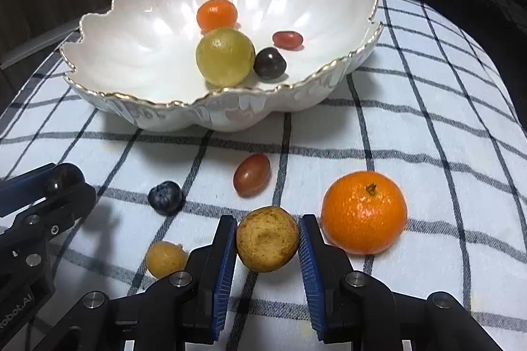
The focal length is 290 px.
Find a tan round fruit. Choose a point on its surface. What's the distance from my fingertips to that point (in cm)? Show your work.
Where the fingertips would meet: at (269, 225), depth ≈ 12.9 cm
Tan round fruit: at (266, 234), depth ≈ 10.6 cm
Ahead = object depth - fingertip depth = 10.6 - 12.9 = -2.3 cm
Right of the fingertips ≈ -0.1 cm
Down from the fingertips ≈ -0.3 cm
Distance = sqrt(ahead^2 + right^2 + down^2) = sqrt((-2.3)^2 + (-0.1)^2 + (-0.3)^2) = 2.3 cm
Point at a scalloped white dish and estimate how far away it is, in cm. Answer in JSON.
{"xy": [131, 62], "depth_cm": 27.0}
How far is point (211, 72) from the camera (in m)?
0.220
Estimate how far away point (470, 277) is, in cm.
12.6
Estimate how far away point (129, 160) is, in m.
0.204
